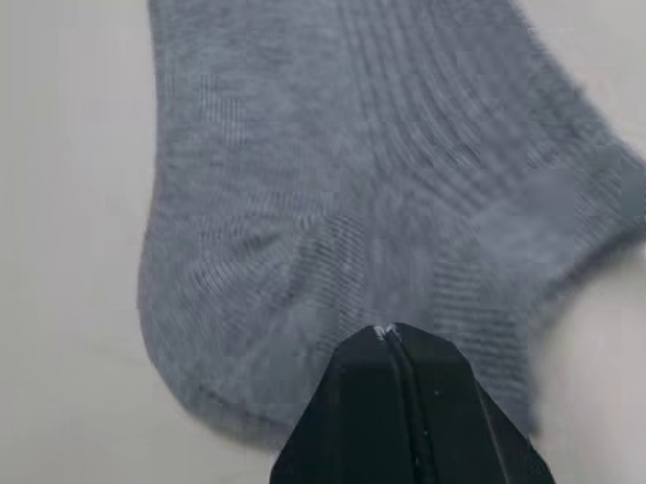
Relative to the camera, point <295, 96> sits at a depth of 128 millimetres.
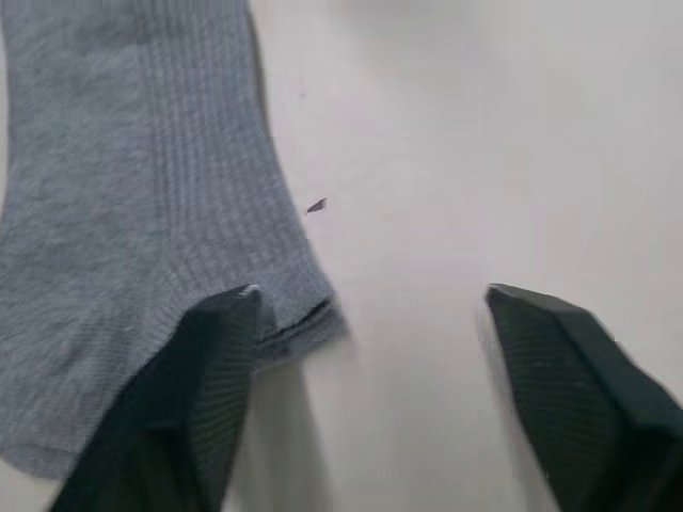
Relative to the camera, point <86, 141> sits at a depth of 133 millimetres.
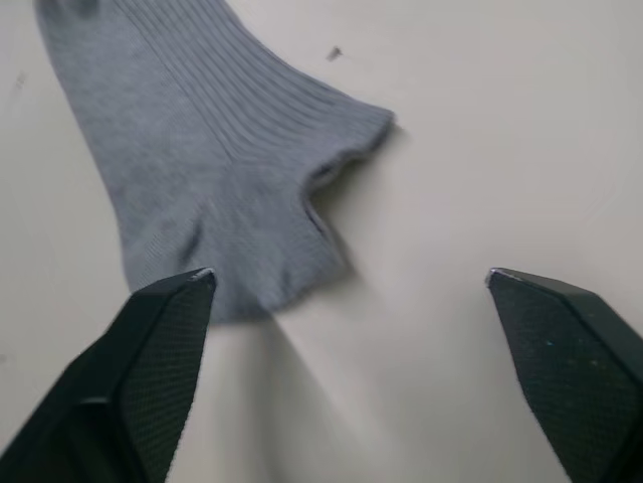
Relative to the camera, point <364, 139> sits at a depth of 123 millimetres.
